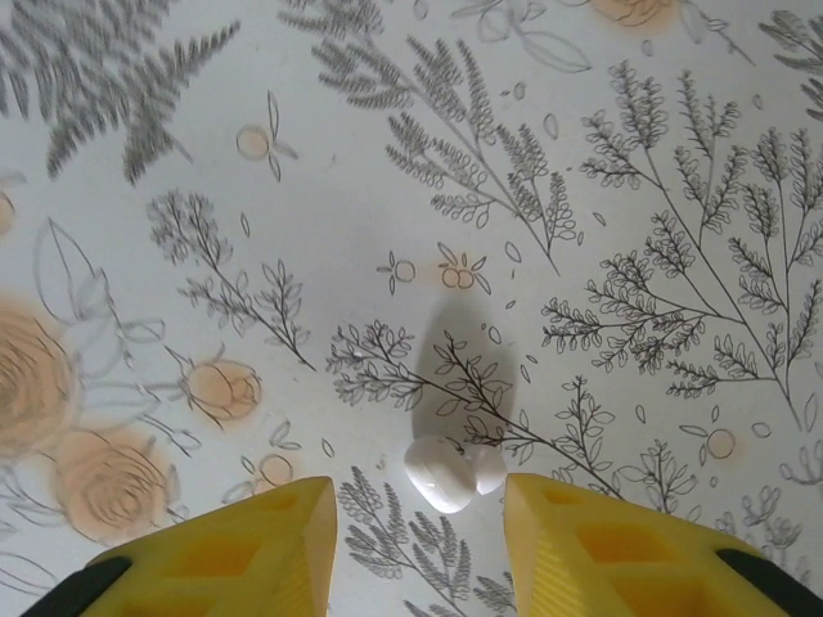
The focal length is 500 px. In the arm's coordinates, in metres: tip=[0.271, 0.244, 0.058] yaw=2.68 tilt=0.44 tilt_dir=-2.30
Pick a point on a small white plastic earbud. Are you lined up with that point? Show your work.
Small white plastic earbud: pixel (452, 472)
Going straight down, the gripper lands at: (398, 435)
Error right in the picture ≈ 0.013 m
Error up in the picture ≈ -0.007 m
Picture right, in the arm's axes = (cos(yaw), sin(yaw)) = (cos(2.68), sin(2.68)) = (-0.895, 0.445)
Picture up, in the arm's axes = (-sin(yaw), cos(yaw)) = (-0.445, -0.895)
Move = error right · picture right + error up · picture up = 0.013 · (-0.895, 0.445) + (-0.007) · (-0.445, -0.895) = (-0.009, 0.012) m
Goal = tip + move = (0.271, 0.244) + (-0.009, 0.012) = (0.262, 0.256) m
Distance to move = √((-0.009)² + 0.012²) = 0.015 m
Lined up (within 0.02 m)? 0.015 < 0.02, so yes
